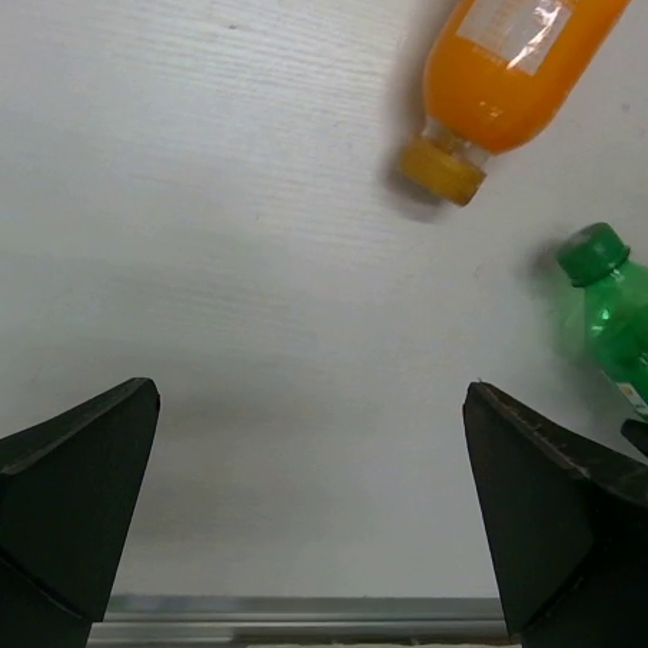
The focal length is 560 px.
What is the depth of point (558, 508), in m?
0.088
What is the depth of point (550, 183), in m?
0.300
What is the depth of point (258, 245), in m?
0.274
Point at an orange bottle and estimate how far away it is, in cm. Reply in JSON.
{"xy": [518, 42], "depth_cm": 22.1}
